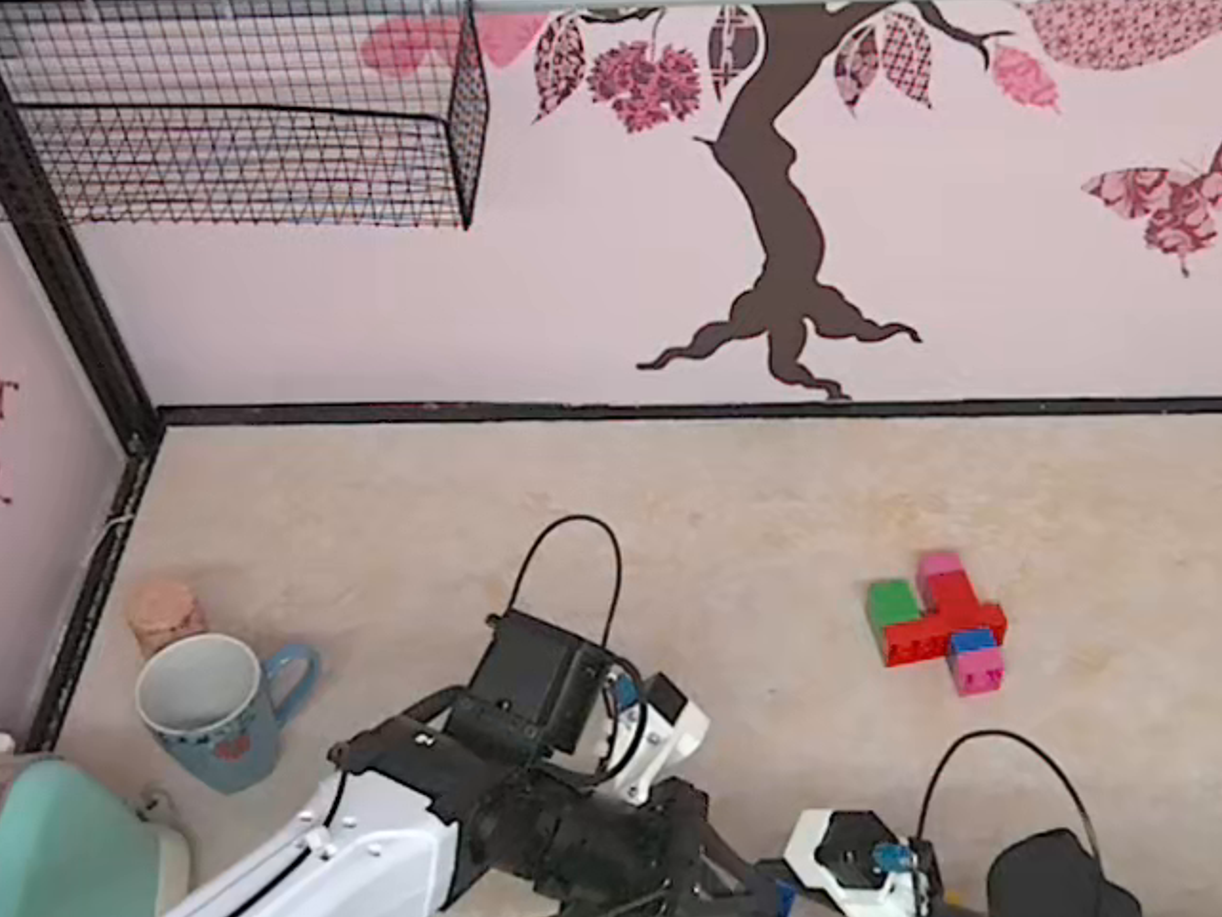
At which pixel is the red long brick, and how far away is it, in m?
(906, 643), 1.061 m
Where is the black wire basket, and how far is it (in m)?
(130, 56), 0.940 m
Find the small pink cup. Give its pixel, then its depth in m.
(161, 612), 0.956 m
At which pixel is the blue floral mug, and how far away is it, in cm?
(210, 704), 97.9 cm
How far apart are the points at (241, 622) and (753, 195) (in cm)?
53.4
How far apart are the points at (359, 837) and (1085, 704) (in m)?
0.64
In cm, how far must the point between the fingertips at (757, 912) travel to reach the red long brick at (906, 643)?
31.6
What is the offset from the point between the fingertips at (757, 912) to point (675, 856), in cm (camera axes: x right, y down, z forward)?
-4.4, -5.1, -8.3
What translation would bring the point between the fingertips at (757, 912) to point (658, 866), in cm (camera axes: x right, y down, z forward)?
-5.3, -4.6, -8.1
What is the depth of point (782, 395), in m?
1.26
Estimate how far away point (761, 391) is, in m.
1.25
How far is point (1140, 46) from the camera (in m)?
1.03
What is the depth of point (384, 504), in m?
1.18
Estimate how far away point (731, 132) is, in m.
1.08
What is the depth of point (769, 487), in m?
1.19
